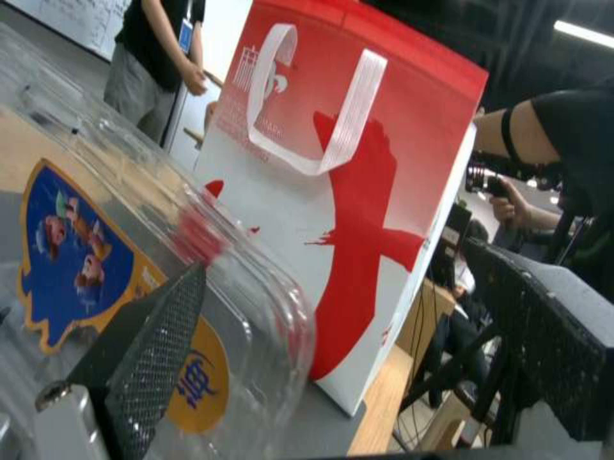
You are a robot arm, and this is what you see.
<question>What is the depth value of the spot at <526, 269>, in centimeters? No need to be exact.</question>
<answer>9</answer>
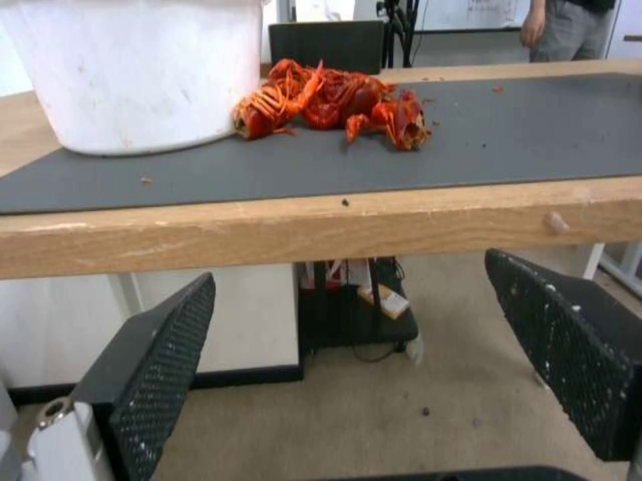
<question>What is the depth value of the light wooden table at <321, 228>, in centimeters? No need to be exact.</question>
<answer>18</answer>
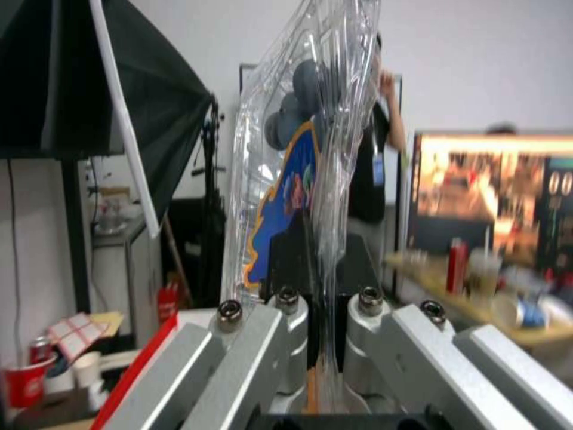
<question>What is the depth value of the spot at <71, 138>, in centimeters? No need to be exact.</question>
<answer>101</answer>
